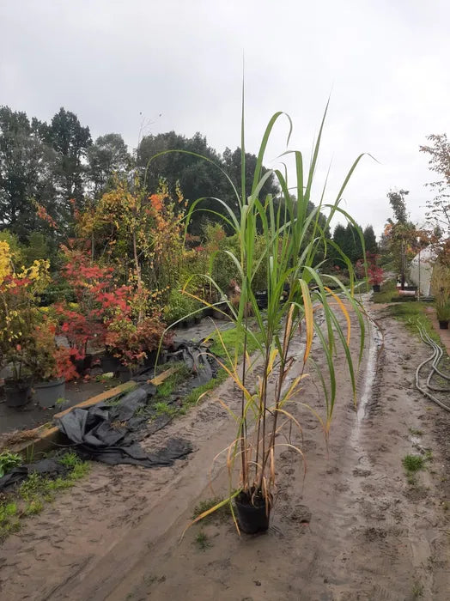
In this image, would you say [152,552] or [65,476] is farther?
[65,476]

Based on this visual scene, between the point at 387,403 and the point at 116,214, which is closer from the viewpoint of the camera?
the point at 387,403

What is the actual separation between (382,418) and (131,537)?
2676 mm

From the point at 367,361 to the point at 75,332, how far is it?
4.34 metres

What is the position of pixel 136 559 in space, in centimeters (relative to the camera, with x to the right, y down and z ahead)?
(-47, 138, 210)

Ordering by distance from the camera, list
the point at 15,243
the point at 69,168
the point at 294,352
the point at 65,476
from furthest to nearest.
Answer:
1. the point at 69,168
2. the point at 15,243
3. the point at 294,352
4. the point at 65,476

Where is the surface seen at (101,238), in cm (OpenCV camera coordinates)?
(-193, -98, 617)

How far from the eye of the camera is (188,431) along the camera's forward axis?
12.4 feet

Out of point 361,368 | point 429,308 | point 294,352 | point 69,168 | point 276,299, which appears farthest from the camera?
point 69,168

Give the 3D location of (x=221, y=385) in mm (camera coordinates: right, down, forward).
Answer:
(-39, 1096, 5105)

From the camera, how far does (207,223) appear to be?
1770cm

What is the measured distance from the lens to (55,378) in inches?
170

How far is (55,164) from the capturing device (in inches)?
945

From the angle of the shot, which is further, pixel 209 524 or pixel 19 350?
pixel 19 350

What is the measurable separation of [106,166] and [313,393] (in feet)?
73.8

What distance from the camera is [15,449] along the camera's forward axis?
3145 millimetres

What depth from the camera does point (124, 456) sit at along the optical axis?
10.8 feet

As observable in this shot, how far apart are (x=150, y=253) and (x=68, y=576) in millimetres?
4431

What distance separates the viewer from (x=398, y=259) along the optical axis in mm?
15719

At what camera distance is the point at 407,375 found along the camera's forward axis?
5.22m

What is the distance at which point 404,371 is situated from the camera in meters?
5.41

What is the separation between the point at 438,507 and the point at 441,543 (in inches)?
13.9

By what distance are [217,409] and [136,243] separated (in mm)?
3041
